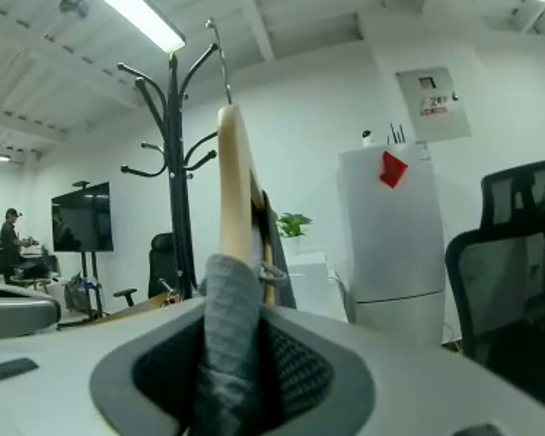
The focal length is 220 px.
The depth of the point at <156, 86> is 49.8 centimeters.
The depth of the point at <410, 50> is 134.6 centimeters.
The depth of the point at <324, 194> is 172.4 centimeters.
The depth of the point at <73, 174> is 240.1 centimeters.
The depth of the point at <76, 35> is 102.7 centimeters.
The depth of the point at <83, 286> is 181.4 centimeters.
